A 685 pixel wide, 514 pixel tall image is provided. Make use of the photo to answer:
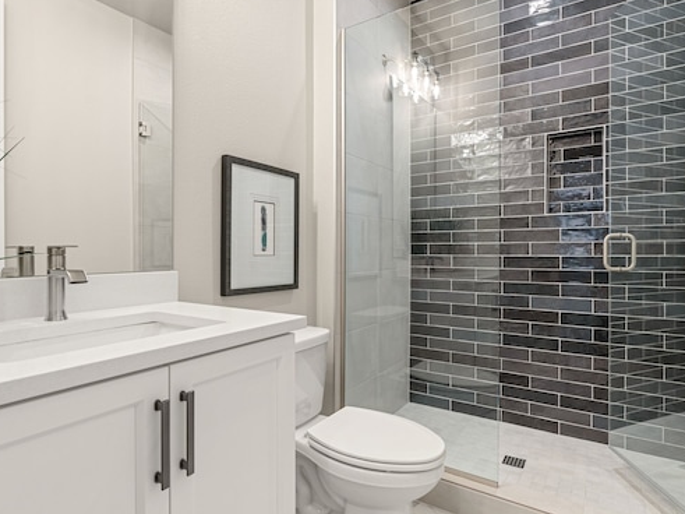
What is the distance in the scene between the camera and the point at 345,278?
216 cm

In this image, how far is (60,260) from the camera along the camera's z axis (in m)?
1.08

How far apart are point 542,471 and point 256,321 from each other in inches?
66.6

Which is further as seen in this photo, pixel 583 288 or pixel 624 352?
pixel 583 288

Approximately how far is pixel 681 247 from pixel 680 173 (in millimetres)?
300

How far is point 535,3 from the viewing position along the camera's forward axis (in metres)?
2.54

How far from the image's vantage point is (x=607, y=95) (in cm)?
235

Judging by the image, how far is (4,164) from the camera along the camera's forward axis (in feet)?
3.42

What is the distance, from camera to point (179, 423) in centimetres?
79

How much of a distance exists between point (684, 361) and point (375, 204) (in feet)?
4.83

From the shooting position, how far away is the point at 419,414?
2.29 m

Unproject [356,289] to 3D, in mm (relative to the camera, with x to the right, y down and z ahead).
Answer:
(69, 164, 2197)

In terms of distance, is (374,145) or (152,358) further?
(374,145)

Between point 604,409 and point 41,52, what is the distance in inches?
111

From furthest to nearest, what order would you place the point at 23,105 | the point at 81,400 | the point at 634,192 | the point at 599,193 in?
the point at 599,193
the point at 634,192
the point at 23,105
the point at 81,400

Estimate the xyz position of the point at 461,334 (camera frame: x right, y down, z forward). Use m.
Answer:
(0.61, 0.40, 2.27)

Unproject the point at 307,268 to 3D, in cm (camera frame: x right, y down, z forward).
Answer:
(-17, 6, 213)

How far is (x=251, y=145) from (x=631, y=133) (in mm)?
1686

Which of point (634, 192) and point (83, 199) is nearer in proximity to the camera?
point (83, 199)

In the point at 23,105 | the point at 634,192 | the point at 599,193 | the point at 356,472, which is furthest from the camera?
the point at 599,193

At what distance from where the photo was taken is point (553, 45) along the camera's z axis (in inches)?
97.8

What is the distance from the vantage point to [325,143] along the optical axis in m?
2.12

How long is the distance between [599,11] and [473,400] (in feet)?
7.10
